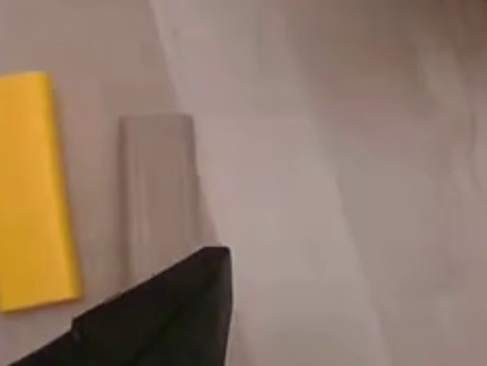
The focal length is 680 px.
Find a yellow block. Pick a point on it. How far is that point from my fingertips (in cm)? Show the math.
Where the fingertips would meet: pixel (391, 271), depth: about 10.9 cm
Yellow block: pixel (36, 272), depth: about 20.7 cm
Ahead = object depth - fingertip depth = 20.7 - 10.9 = 9.8 cm
Right of the fingertips: about -9.9 cm
Down from the fingertips: about 1.7 cm
Total distance = sqrt(ahead^2 + right^2 + down^2) = sqrt(9.8^2 + (-9.9)^2 + 1.7^2) = 14.0 cm
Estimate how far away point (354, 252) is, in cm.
24.0
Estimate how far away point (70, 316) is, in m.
0.22
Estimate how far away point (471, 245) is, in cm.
24.9
